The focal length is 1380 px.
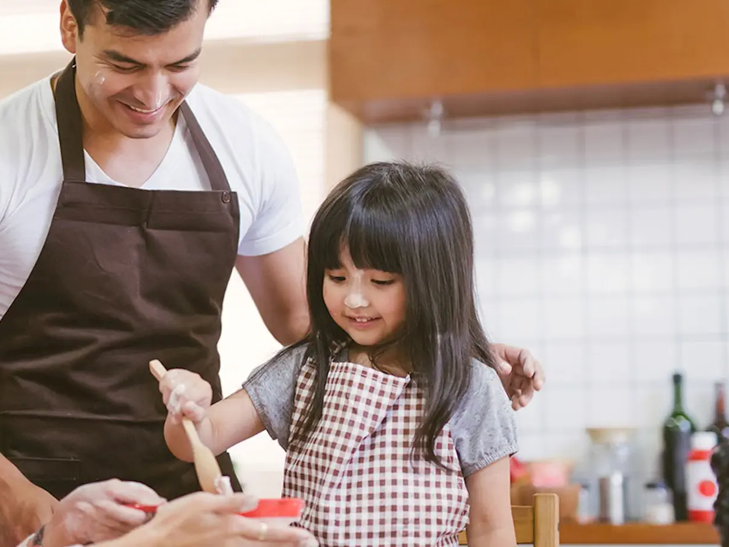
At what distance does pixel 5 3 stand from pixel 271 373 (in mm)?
2456

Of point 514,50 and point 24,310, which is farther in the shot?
point 514,50

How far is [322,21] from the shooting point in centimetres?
352

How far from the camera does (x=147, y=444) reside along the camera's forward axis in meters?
1.71

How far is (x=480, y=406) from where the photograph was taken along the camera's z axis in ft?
4.93

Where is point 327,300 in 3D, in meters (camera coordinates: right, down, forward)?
(-0.04, 0.03, 1.49)

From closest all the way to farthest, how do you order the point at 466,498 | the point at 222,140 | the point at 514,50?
the point at 466,498, the point at 222,140, the point at 514,50

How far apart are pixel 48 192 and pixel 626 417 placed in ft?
6.66

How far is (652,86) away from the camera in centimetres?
312

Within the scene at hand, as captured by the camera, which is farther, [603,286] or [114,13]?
[603,286]

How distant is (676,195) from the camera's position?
3.39 m

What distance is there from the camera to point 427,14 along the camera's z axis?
3132mm

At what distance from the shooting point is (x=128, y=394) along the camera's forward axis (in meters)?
1.70

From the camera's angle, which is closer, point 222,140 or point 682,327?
point 222,140

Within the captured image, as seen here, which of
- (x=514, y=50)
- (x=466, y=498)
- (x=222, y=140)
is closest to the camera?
(x=466, y=498)

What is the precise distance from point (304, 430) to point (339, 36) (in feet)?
5.92

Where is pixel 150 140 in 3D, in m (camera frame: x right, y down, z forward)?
(-0.27, -0.17, 1.74)

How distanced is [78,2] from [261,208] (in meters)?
0.40

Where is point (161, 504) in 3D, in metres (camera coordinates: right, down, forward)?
(-0.18, 0.21, 1.24)

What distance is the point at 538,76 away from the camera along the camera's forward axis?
310cm

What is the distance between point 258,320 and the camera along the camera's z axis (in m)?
3.47

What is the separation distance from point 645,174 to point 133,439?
2004 mm

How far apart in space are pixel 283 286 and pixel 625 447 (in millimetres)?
1577
